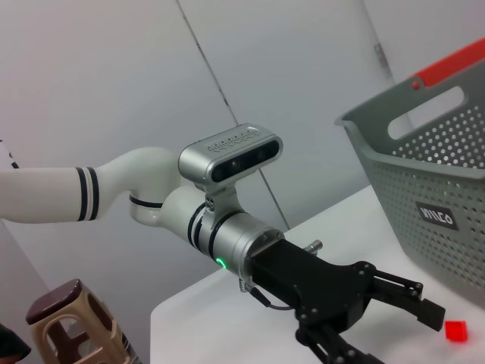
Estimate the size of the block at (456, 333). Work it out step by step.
Actual span: about 1.9 cm
Edge pixels: (456, 320), (456, 343)
Apparent span = 343 - 320 = 23 px
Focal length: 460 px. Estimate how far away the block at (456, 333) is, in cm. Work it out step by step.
Depth = focal length * actual span / apparent span = 460 * 1.9 / 23 = 38.0 cm
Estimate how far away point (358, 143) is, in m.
0.484
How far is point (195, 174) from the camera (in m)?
0.435
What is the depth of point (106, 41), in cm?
78.0
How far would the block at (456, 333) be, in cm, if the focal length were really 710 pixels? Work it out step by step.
Depth = focal length * actual span / apparent span = 710 * 1.9 / 23 = 58.7 cm
